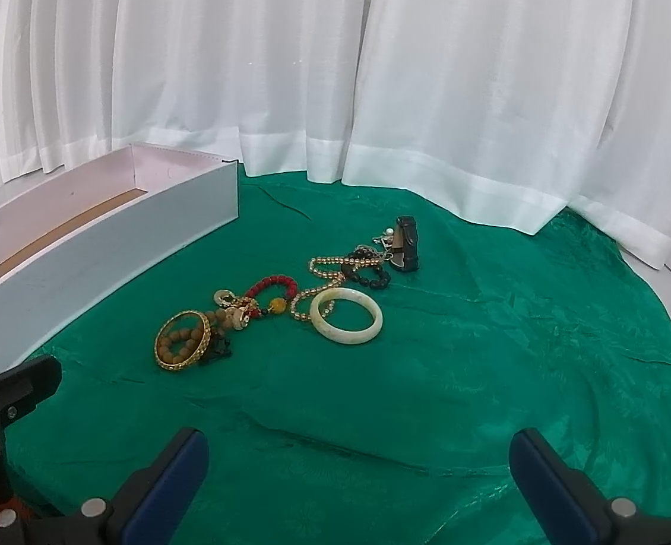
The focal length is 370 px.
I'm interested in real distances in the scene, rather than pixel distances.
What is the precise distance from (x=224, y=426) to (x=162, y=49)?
0.71 metres

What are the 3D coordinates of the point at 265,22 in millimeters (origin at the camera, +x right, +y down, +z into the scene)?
(-129, -449, 535)

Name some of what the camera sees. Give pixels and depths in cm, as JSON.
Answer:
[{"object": "white curtain", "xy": [364, 59], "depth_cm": 58.4}]

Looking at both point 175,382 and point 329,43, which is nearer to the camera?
point 175,382

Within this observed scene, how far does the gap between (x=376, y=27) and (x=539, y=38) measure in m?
0.28

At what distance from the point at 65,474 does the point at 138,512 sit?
26.4 cm

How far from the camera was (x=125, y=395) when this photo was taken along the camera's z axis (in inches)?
11.16

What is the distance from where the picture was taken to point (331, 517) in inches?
8.27

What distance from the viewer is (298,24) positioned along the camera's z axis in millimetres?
548

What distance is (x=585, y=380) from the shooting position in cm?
32.3

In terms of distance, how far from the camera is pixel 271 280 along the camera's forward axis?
43.2 centimetres

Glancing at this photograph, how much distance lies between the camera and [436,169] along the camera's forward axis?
25.79 inches

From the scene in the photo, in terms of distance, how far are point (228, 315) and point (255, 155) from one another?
0.43 metres

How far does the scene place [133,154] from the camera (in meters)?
0.63

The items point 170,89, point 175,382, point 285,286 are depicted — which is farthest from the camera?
point 170,89

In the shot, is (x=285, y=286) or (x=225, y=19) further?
(x=225, y=19)

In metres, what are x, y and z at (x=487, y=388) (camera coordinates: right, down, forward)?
(0.144, 0.108, 0.315)

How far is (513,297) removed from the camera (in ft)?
1.48
